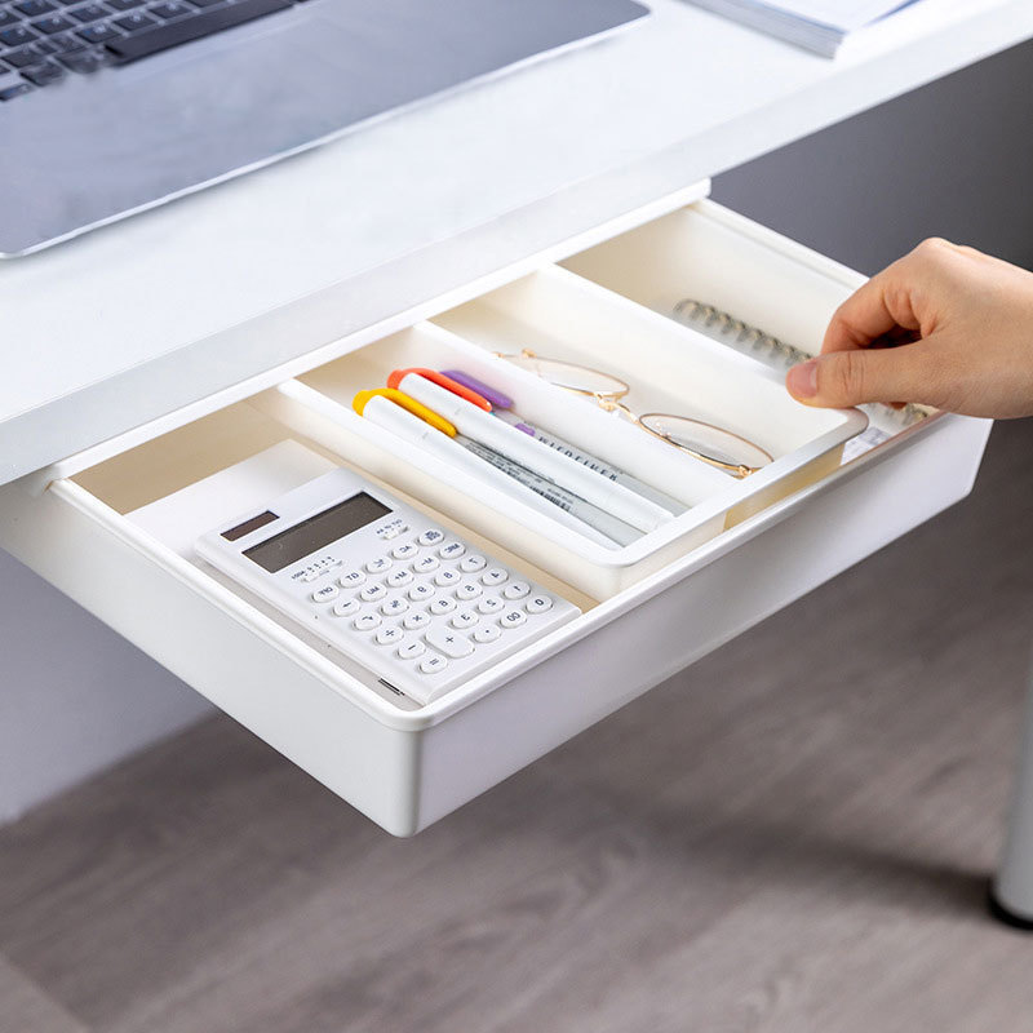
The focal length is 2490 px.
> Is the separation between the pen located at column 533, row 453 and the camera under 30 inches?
no
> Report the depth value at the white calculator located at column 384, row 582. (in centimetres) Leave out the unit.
88
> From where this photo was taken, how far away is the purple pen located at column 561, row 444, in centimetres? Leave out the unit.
96
